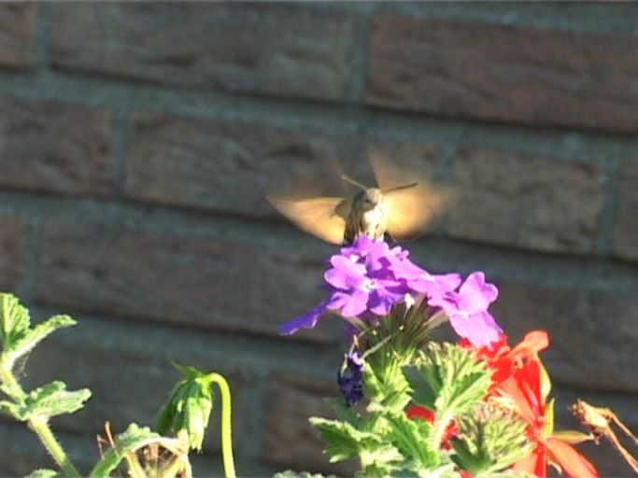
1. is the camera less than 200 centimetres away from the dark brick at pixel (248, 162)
yes
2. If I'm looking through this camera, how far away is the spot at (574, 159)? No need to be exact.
about 135 centimetres
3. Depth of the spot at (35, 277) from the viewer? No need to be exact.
about 144 centimetres
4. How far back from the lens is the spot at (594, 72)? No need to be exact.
about 134 centimetres
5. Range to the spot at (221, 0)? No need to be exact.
about 140 centimetres
